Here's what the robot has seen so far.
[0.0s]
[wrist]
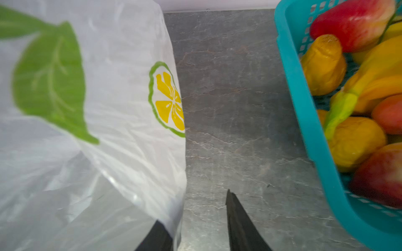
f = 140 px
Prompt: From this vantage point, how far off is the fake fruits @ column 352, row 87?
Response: Approximately 138 millimetres

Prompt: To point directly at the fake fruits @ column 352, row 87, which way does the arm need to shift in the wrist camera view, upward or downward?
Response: Up

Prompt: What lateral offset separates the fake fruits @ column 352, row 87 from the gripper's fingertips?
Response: 148 millimetres to the right

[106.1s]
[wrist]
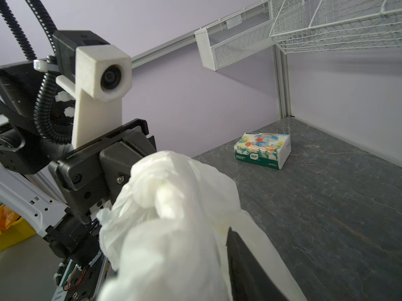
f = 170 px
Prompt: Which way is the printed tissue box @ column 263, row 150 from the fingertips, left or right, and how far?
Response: 214 millimetres to the right

